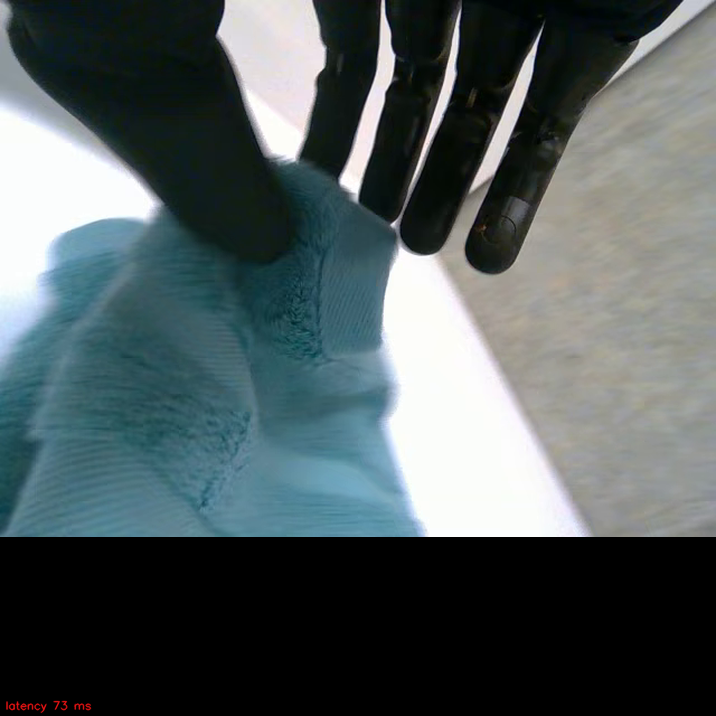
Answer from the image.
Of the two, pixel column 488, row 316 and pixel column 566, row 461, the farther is pixel column 488, row 316.
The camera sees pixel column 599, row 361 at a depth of 22.9 inches.
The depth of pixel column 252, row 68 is 22.4 inches.
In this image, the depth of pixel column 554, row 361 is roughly 24.3 inches.
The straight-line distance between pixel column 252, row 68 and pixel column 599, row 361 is 23.5 inches.
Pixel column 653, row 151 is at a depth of 25.6 inches.
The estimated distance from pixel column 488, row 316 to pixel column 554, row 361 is 5.0 inches.
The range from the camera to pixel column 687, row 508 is 18.4 inches.
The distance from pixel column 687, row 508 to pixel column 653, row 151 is 18.7 inches.
